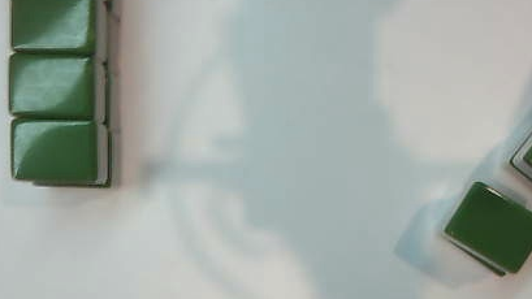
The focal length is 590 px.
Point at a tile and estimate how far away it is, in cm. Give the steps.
Position in the image: (491, 226)
Opposite edges: (459, 205), (530, 252)
Size in the image = sqrt((530 - 459)**2 + (252 - 205)**2) = 85 px
True size ~ 4.3 cm
Distance = focal length * true size / size in the image = 590 * 4.3 / 85 = 29.8 cm
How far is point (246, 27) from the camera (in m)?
0.349
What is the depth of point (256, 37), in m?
0.349
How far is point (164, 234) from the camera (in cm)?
35.3
